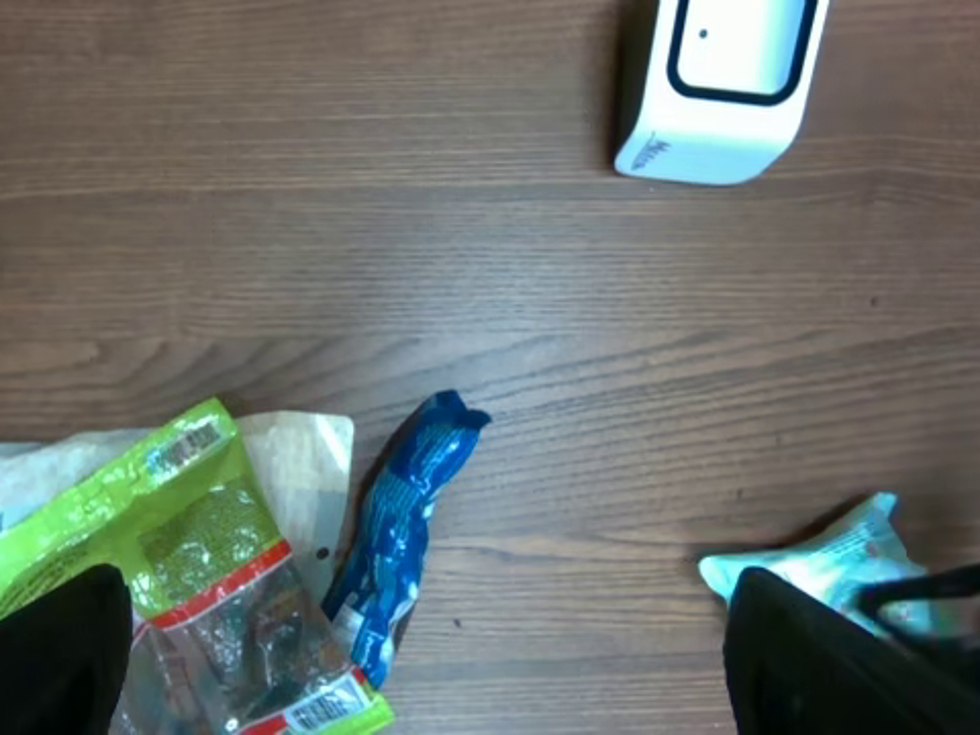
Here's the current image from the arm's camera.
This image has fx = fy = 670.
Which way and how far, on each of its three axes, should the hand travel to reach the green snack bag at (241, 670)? 8.6 centimetres to the left, 20.0 centimetres down and 15.3 centimetres forward in the gripper frame.
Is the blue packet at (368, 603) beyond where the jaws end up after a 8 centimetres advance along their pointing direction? Yes
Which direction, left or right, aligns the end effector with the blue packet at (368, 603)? Pretty sure it's left.
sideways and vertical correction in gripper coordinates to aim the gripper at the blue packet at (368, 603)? The alignment correction needed for the blue packet at (368, 603) in the tool frame is 2.6 centimetres to the left and 19.2 centimetres down.
